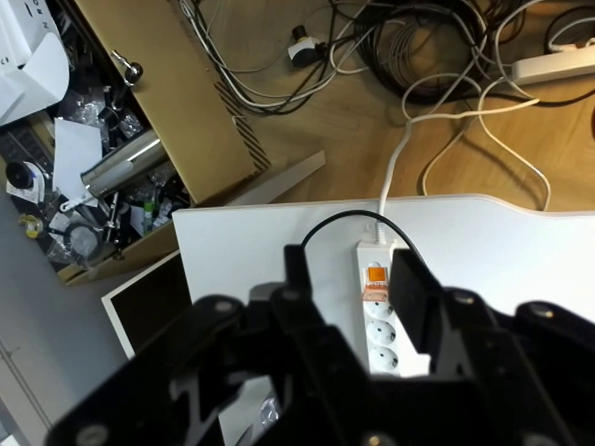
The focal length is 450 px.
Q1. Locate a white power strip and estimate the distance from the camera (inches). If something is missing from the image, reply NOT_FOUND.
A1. 373,254, 24.3 inches

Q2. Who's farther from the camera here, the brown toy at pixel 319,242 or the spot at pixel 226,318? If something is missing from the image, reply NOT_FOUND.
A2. NOT_FOUND

